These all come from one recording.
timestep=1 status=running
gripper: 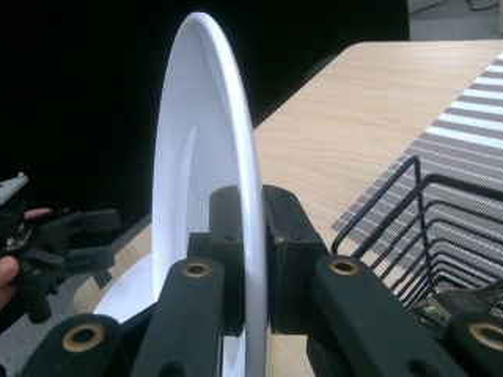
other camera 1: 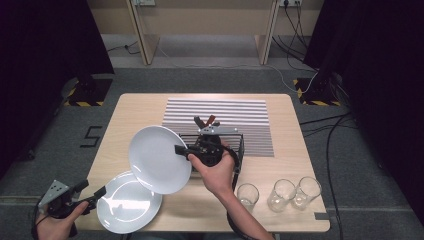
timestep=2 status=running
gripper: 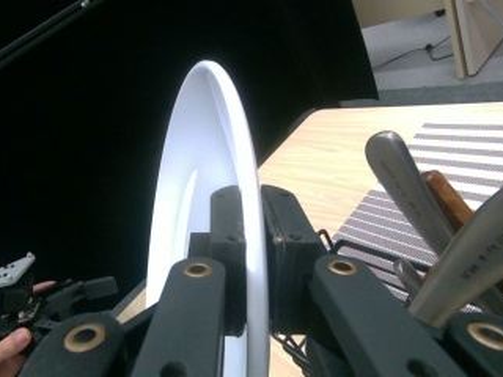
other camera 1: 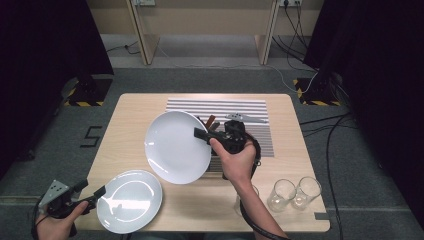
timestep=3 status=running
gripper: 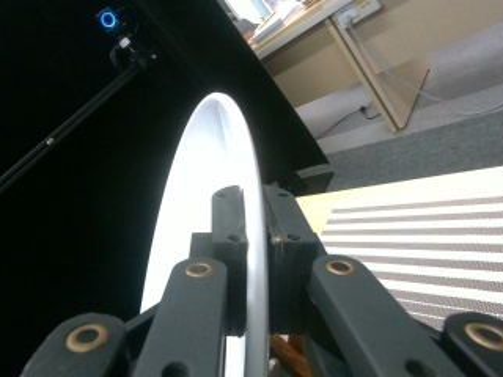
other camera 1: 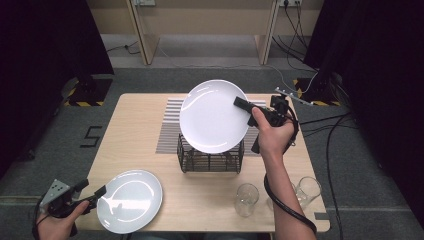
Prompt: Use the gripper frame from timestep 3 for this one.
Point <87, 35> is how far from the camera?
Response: The distance from the camera to point <87, 35> is 131.7 cm.

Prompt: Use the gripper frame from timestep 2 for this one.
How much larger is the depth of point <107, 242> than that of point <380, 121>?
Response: Along the optical axis, point <107, 242> lies beyond point <380, 121> by 63.5 cm.

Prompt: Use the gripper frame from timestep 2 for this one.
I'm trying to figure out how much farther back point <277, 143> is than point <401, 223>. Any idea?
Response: The additional distance from the camera to point <277, 143>, beyond point <401, 223>, is 127.4 cm.

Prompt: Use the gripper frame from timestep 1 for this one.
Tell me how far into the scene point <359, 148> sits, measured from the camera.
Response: The estimated depth of point <359, 148> from the camera is 41.0 cm.

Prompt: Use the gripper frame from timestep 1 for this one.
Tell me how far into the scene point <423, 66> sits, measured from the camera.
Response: The camera is separated from point <423, 66> by 47.1 cm.

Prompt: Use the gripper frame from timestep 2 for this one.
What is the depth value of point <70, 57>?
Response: The photo places point <70, 57> at a depth of 102.6 cm.

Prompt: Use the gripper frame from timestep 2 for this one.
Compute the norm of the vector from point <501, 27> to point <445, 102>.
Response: Measured in 3D, the distance from point <501, 27> to point <445, 102> is 47.7 cm.

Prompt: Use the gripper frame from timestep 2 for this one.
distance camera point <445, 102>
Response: The depth of point <445, 102> is 156.8 cm.

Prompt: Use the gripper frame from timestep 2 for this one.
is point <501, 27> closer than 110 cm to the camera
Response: no

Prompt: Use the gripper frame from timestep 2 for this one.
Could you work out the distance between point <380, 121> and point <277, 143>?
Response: The 3D distance between point <380, 121> and point <277, 143> comes to 112.0 cm.

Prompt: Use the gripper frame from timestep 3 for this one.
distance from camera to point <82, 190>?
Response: The estimated depth of point <82, 190> from the camera is 122.2 cm.

